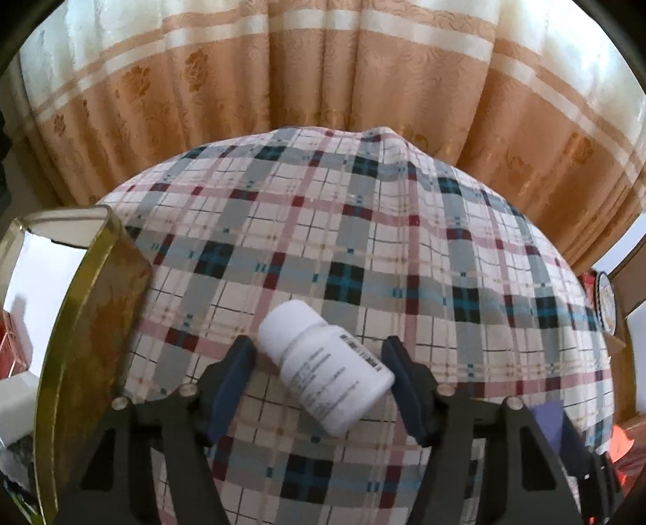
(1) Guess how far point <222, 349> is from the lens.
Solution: About 0.118 m
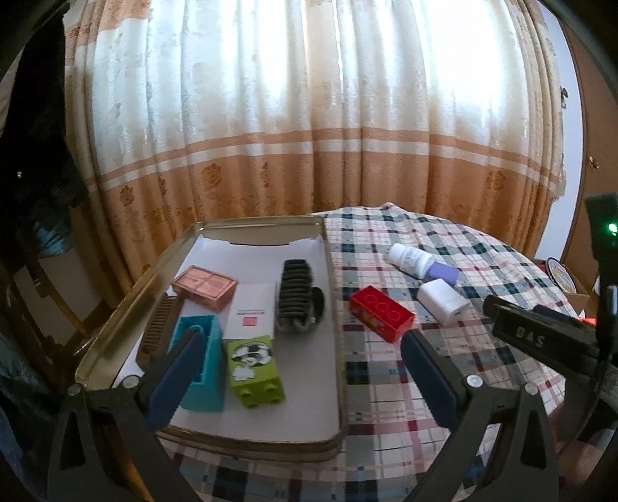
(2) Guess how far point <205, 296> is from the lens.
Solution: About 0.228 m
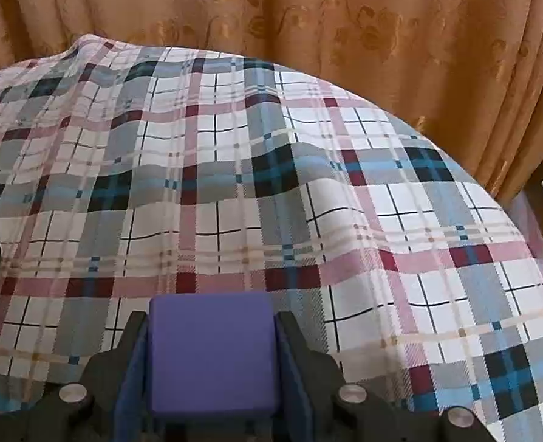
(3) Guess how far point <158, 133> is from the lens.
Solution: About 0.194 m
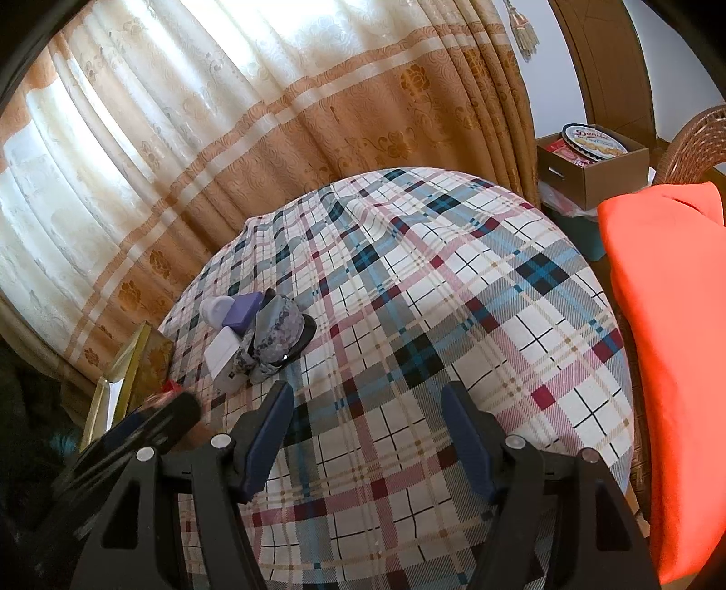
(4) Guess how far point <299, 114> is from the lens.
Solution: About 0.457 m
